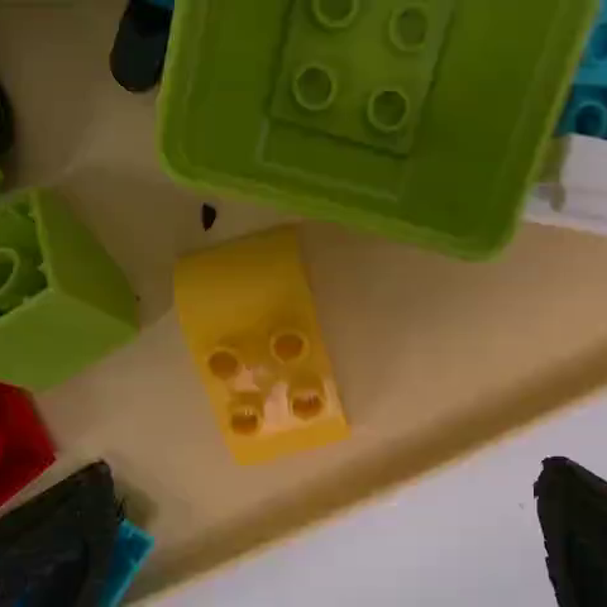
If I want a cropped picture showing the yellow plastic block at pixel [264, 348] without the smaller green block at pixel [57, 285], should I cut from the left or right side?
left
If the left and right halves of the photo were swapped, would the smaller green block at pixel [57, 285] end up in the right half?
yes
